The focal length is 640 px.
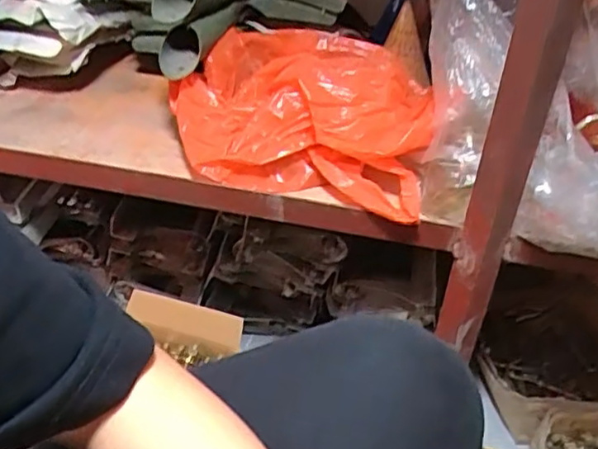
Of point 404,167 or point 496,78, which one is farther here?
point 404,167

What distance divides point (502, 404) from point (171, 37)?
1.783 feet

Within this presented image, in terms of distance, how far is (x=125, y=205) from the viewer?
2.536ft

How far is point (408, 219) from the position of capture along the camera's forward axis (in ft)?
1.75

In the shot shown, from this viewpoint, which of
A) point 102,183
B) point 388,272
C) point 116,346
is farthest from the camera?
point 388,272

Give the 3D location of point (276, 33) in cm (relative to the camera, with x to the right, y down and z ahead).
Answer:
(-2.1, -17.7, 59.4)

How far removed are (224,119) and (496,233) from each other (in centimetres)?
25.1

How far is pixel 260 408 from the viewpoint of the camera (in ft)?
1.04

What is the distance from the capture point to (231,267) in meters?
0.76

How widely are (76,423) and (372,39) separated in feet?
1.38

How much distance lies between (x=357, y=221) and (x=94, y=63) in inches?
13.41

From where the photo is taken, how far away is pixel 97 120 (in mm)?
665

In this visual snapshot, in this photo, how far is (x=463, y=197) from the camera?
0.53 metres

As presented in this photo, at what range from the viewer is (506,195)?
0.49 metres

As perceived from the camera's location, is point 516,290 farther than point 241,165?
Yes

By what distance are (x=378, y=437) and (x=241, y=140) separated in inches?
12.87

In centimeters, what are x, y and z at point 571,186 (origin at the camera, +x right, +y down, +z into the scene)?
(17.4, -2.4, 40.9)

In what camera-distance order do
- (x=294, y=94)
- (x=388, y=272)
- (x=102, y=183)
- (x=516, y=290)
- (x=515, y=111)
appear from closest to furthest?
(x=515, y=111) → (x=294, y=94) → (x=102, y=183) → (x=388, y=272) → (x=516, y=290)

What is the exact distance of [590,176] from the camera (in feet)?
1.31

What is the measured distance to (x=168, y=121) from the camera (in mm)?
658

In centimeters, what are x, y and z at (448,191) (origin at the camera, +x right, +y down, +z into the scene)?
(12.5, -2.8, 53.5)

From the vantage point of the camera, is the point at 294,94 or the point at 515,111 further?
the point at 294,94

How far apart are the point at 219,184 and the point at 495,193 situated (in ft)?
0.77
